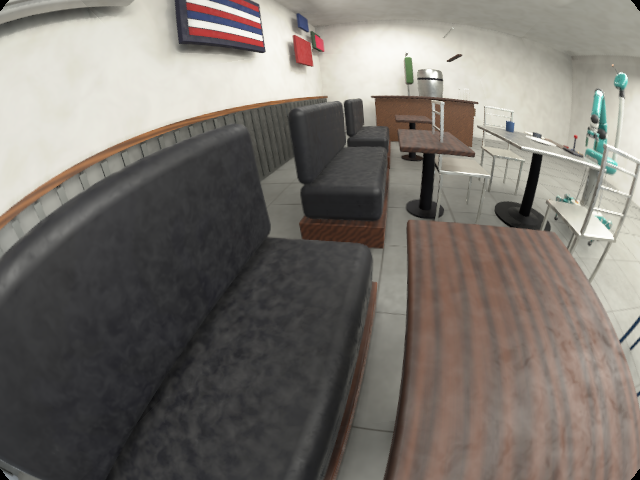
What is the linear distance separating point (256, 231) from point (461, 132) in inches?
192.96

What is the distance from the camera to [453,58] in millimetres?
3423

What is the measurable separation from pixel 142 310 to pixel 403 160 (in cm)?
362.7

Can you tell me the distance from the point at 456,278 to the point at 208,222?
659 mm

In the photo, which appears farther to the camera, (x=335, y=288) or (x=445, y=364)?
(x=335, y=288)

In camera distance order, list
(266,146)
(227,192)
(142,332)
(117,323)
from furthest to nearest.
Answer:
(266,146) > (227,192) > (142,332) > (117,323)

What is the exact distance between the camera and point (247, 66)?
253.4 cm

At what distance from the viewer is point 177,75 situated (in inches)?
61.85

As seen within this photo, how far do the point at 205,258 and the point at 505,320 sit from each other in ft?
2.458

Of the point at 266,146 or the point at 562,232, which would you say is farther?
the point at 266,146

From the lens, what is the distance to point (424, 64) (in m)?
4.442

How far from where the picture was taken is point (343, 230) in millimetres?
1604

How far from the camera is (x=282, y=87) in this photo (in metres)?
3.542

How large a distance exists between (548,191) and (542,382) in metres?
3.510

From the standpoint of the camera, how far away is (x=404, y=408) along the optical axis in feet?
0.800

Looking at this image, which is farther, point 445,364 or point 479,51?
point 479,51

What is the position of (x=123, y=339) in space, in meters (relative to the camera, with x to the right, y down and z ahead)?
(-0.435, 0.220, 0.364)

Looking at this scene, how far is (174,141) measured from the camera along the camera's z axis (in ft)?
5.518

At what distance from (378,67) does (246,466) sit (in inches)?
271.52

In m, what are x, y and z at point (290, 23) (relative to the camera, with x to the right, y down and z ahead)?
(-0.599, -4.394, 3.363)

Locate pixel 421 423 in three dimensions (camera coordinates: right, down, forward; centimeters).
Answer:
(13.0, 23.5, 22.0)

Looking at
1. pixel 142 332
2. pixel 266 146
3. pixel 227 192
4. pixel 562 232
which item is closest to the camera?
pixel 142 332

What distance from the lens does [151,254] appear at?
456 mm
